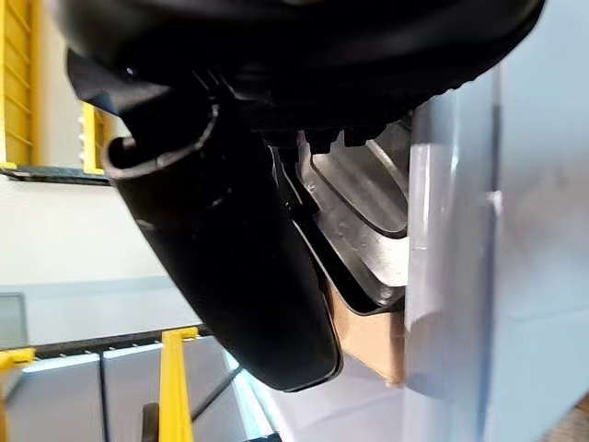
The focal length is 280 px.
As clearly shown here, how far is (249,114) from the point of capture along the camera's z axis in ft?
0.20

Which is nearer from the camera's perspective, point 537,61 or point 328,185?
point 537,61

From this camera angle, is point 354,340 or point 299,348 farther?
point 354,340

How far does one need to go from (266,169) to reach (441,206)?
0.09 meters

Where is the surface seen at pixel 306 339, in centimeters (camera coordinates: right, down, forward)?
(0.4, 3.1, 7.8)

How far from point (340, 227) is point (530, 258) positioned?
17.6 centimetres

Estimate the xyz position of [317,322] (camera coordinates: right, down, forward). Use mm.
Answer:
(7, 27, 80)

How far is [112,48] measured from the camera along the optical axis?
4.2 cm

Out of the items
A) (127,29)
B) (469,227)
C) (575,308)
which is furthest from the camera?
(575,308)

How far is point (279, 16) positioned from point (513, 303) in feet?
0.58

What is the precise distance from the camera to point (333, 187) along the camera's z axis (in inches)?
12.16

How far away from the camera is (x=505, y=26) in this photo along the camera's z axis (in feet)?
0.13

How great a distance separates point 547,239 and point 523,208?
0.04 metres

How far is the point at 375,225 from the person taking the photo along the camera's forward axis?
277 millimetres

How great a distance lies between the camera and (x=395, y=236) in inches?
10.31

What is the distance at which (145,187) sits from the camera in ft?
0.16

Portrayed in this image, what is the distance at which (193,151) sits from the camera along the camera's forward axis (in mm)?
48

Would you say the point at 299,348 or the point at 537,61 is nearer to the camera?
the point at 299,348

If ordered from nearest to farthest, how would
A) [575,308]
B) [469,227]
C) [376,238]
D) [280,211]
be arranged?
[280,211] → [469,227] → [575,308] → [376,238]

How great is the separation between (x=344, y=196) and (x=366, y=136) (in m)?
0.20

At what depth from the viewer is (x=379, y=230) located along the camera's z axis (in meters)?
0.27

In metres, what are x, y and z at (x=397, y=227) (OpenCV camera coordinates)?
(0.098, 0.000, 0.262)

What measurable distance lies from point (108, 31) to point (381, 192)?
0.25m
